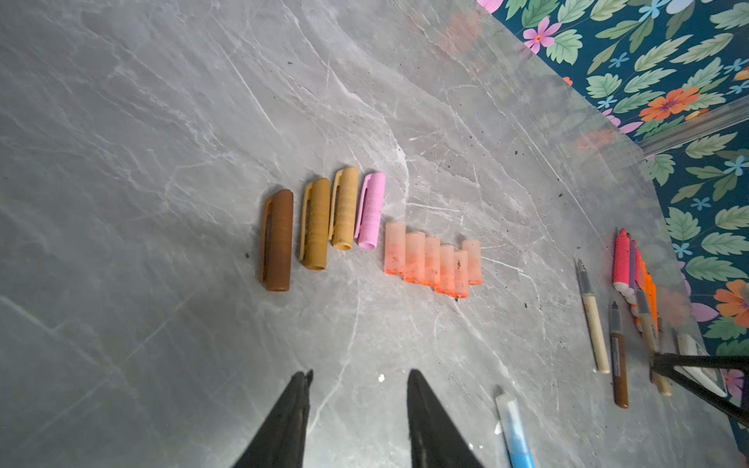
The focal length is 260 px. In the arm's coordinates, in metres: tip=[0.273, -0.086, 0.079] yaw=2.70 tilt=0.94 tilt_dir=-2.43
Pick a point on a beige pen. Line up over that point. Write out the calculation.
Beige pen: at (593, 323)
Going straight down, the gripper lands at: (306, 368)
Gap right in the picture: about 0.342 m
Gap up in the picture: about 0.031 m
Picture right, in the arm's axes = (cos(yaw), sin(yaw)) = (cos(2.70), sin(2.70)) = (-0.904, 0.427)
Picture up, in the arm's axes = (-sin(yaw), cos(yaw)) = (-0.427, -0.904)
Move = gap right * picture right + gap up * picture up = 0.342 * (-0.904, 0.427) + 0.031 * (-0.427, -0.904) = (-0.322, 0.118) m
New position = tip + move = (0.273, -0.086) + (-0.322, 0.118) = (-0.049, 0.032) m
Distance to move = sqrt((-0.322)^2 + 0.118^2) = 0.343 m
Lined up already (within 0.02 m)? 0.343 >= 0.02, so no
